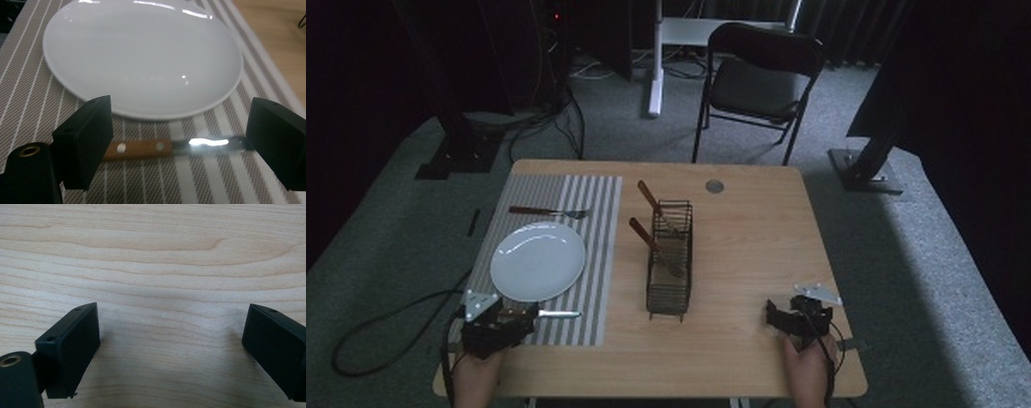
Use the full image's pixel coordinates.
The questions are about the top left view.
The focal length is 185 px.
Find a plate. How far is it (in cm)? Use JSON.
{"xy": [142, 54], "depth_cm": 20.2}
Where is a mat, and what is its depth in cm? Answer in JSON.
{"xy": [21, 105], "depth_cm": 14.8}
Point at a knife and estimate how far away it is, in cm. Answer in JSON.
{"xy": [174, 147], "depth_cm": 14.4}
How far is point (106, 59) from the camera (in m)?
0.189
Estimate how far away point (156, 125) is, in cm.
15.7
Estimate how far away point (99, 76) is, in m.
0.175
